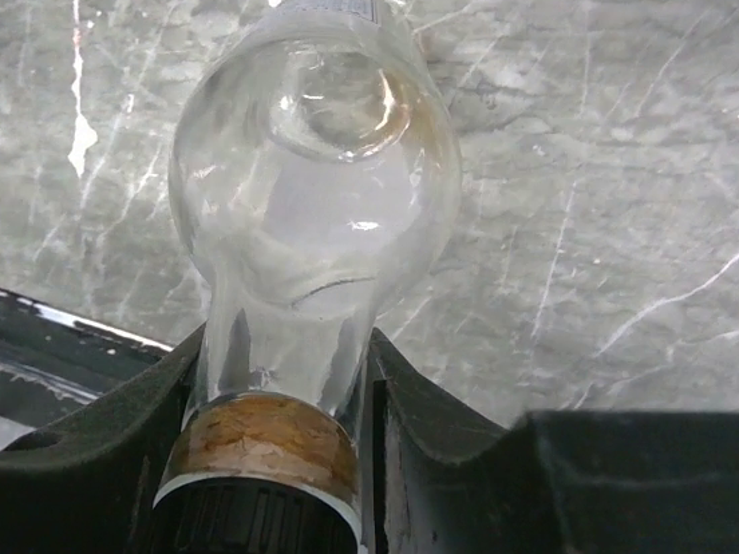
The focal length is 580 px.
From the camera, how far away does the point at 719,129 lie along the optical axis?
0.889 ft

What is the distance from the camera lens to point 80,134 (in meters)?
0.338

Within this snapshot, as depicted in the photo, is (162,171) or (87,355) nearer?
(162,171)

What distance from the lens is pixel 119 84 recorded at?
1.050ft

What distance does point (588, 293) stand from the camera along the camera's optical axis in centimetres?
31.3

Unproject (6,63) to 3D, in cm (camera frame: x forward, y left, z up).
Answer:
(33.0, 22.1, 13.0)

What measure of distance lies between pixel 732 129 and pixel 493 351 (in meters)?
0.156

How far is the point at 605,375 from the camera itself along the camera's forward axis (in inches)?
12.93

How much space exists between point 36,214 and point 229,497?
0.358 meters

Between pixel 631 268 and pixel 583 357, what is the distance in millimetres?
56

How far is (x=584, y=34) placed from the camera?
0.266m

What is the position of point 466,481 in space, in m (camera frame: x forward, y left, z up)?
(0.046, -0.007, -0.016)

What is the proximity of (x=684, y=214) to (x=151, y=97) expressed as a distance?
0.934 feet

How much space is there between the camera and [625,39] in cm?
26.4

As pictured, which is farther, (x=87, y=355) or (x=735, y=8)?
(x=87, y=355)

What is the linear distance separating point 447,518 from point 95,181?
0.356 m

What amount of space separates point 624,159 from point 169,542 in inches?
10.47

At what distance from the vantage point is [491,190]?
302 mm

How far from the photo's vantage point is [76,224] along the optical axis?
364 millimetres

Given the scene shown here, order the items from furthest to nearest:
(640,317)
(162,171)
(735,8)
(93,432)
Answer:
(162,171), (640,317), (735,8), (93,432)

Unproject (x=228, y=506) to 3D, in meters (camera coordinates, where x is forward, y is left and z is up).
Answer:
(0.083, 0.021, -0.033)

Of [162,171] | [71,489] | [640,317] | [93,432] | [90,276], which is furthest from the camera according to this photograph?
[90,276]

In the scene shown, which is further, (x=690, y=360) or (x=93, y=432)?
(x=690, y=360)
